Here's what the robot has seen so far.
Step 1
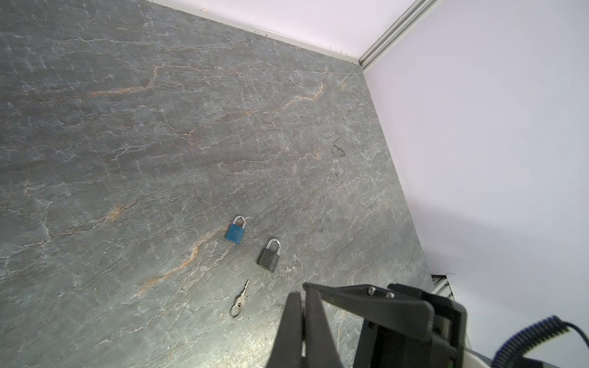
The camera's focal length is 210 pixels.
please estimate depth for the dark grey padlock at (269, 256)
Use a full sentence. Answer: The dark grey padlock at (269, 256) has a depth from the camera of 373 mm.
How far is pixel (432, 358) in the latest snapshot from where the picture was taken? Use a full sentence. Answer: The depth of pixel (432, 358) in the latest snapshot is 125 mm.
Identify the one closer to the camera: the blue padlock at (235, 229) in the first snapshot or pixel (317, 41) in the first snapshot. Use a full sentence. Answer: Between the blue padlock at (235, 229) in the first snapshot and pixel (317, 41) in the first snapshot, the one closer to the camera is the blue padlock at (235, 229) in the first snapshot.
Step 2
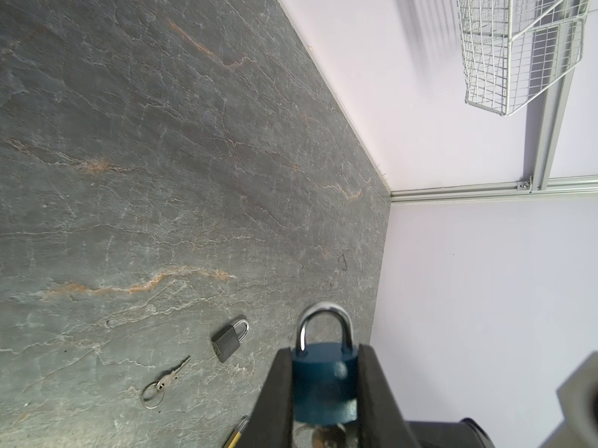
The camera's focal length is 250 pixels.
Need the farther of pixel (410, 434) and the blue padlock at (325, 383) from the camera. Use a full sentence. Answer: Comparing how far pixel (410, 434) and the blue padlock at (325, 383) are from the camera, the farther is the blue padlock at (325, 383).
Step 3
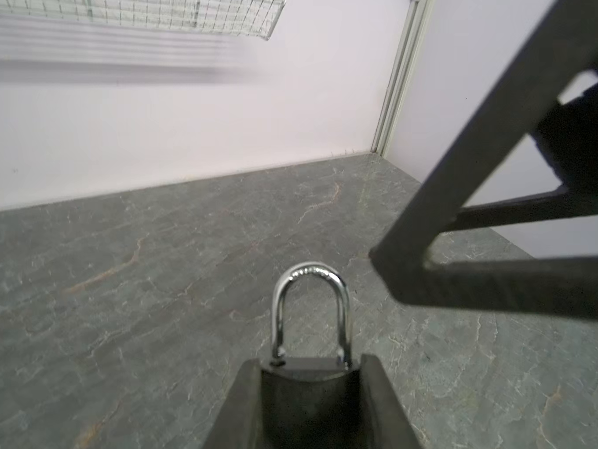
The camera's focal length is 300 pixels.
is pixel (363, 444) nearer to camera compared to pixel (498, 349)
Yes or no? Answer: yes
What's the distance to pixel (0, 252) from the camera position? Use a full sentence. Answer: Relative to the camera, pixel (0, 252) sits at a depth of 392 mm.
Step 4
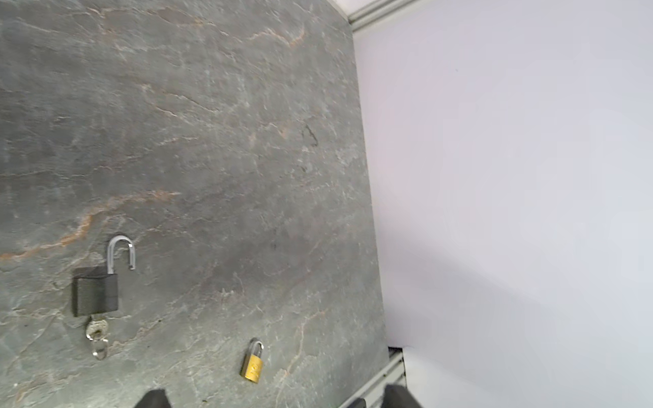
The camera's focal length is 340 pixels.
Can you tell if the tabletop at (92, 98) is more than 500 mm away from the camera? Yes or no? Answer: no
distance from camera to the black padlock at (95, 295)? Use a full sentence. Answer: The black padlock at (95, 295) has a depth from the camera of 239 mm.
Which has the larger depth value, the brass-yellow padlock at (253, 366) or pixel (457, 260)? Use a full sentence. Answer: Depth comparison of the brass-yellow padlock at (253, 366) and pixel (457, 260): the farther is pixel (457, 260).
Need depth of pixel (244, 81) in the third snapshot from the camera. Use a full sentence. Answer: Seen from the camera, pixel (244, 81) in the third snapshot lies at a depth of 574 mm.
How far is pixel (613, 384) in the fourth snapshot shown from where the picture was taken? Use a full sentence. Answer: The range from the camera to pixel (613, 384) in the fourth snapshot shown is 642 mm.
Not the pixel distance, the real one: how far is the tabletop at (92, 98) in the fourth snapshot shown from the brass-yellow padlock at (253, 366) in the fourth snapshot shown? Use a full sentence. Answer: The brass-yellow padlock at (253, 366) in the fourth snapshot shown lies at a distance from the tabletop at (92, 98) in the fourth snapshot shown of about 307 mm.
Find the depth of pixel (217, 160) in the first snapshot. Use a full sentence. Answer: The image puts pixel (217, 160) in the first snapshot at a depth of 385 mm.
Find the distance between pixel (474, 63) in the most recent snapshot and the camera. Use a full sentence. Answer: Judging by eye, pixel (474, 63) in the most recent snapshot is 742 mm from the camera.
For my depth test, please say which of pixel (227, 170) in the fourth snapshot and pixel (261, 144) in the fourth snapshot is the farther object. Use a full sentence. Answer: Given pixel (227, 170) in the fourth snapshot and pixel (261, 144) in the fourth snapshot, the farther one from the lens is pixel (261, 144) in the fourth snapshot.
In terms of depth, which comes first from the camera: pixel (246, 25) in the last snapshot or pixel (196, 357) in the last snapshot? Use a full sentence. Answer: Between pixel (246, 25) in the last snapshot and pixel (196, 357) in the last snapshot, the one that comes first in depth is pixel (196, 357) in the last snapshot.
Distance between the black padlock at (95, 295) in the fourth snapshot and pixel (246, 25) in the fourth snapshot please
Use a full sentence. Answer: Between the black padlock at (95, 295) in the fourth snapshot and pixel (246, 25) in the fourth snapshot, the distance is 388 mm.
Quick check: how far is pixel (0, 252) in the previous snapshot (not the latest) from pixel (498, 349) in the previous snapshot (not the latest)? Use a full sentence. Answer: A straight line from pixel (0, 252) in the previous snapshot (not the latest) to pixel (498, 349) in the previous snapshot (not the latest) would be 650 mm long.
